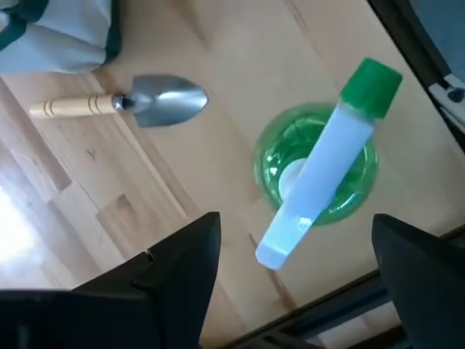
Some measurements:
> To bring the green-and-white spray bottle seen at (316, 160) toward the trowel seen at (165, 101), should the gripper drag it rightward in the image?
no
> If you ran np.flipud on the photo, which side would the light wooden handle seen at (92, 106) appear on, right or left?
left
> A scanner reads this picture one horizontal line at a time, beginning with the bottom line. Which of the green-and-white spray bottle seen at (316, 160) or the light wooden handle does it reach first?
the green-and-white spray bottle
> Suppose the light wooden handle and a cup placed at the exact middle of the image trade positions. Which way does the light wooden handle travel, left or right?
right
> Suppose the wrist-camera picture is spun 180 degrees. Of the light wooden handle or the green-and-white spray bottle seen at (316, 160), which ends up closer to the image's bottom?
the light wooden handle
> Which fits the blank to make this false, farther from or closer to: 'the green-and-white spray bottle seen at (316, 160) is ___ the camera than the light wooden handle'?
farther from
